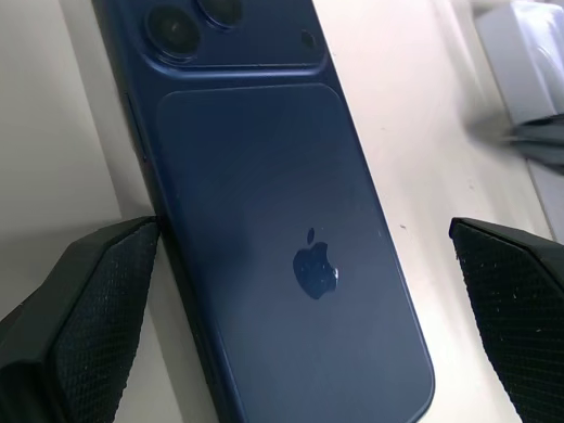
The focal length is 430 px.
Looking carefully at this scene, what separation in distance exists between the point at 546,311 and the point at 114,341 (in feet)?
0.235

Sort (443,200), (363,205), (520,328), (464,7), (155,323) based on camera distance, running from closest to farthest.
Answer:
(520,328) < (155,323) < (363,205) < (443,200) < (464,7)

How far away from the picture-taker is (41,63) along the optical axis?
97 mm

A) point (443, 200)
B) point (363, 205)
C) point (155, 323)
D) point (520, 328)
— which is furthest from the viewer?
point (443, 200)

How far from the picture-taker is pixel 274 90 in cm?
12.7

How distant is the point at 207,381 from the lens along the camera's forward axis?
0.332 feet

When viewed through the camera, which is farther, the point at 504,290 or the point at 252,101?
the point at 252,101

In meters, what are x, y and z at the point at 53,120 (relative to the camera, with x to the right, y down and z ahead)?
(-0.053, -0.021, 0.097)

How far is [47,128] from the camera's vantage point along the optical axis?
96mm

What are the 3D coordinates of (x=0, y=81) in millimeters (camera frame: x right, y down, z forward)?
(-63, -29, 91)

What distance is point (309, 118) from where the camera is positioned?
0.134 meters

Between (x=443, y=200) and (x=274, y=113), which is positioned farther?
(x=443, y=200)

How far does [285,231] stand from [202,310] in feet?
0.107

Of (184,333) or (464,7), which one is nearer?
(184,333)

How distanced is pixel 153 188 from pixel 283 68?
5.8cm

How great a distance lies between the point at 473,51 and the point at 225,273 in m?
0.222

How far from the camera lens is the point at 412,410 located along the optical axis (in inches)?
5.37

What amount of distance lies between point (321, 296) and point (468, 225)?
4.4 cm

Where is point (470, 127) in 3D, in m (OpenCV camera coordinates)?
(0.100, -0.045, 0.229)

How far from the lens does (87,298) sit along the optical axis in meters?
0.064

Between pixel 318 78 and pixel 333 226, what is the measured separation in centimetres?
5.0

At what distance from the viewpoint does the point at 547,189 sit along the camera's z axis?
0.255 m

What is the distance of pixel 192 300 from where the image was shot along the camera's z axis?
98 mm
